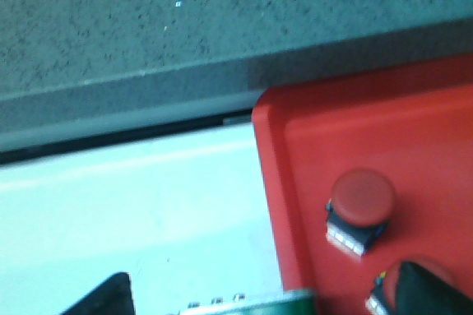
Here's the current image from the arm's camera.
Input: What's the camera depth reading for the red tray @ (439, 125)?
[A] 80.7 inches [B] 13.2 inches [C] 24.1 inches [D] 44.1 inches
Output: B
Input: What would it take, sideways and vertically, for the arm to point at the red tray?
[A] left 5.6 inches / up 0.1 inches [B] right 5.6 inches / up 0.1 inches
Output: B
